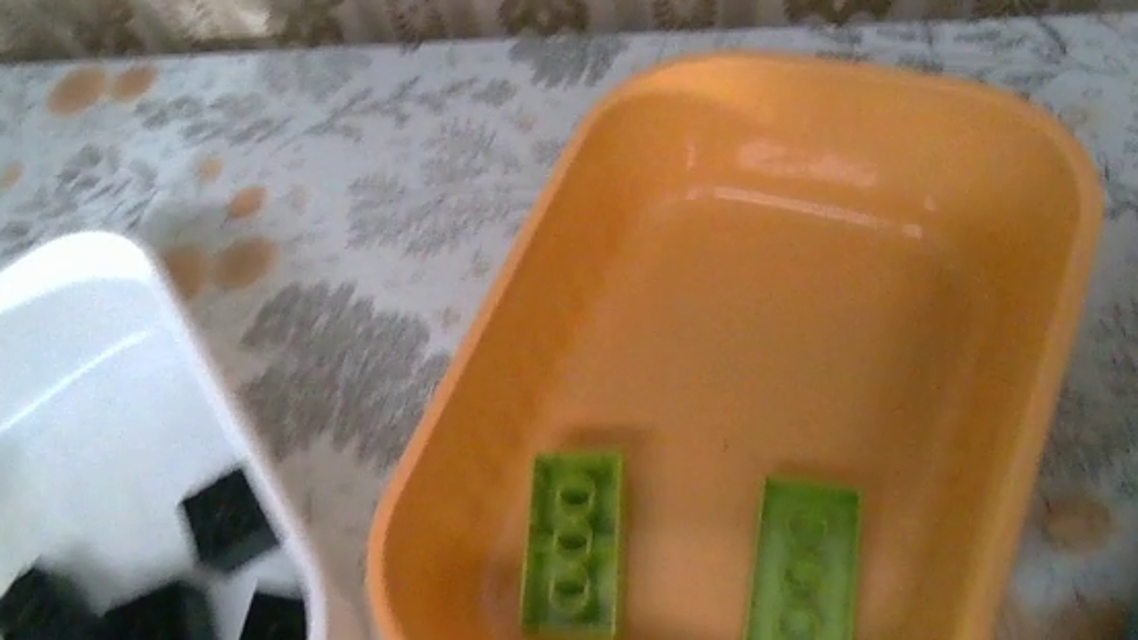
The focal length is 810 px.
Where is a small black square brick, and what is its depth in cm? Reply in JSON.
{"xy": [229, 527], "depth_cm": 30.4}
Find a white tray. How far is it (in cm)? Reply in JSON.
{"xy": [42, 424], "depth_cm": 37.6}
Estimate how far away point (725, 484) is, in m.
0.285
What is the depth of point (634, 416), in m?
0.304
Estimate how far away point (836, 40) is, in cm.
36.1
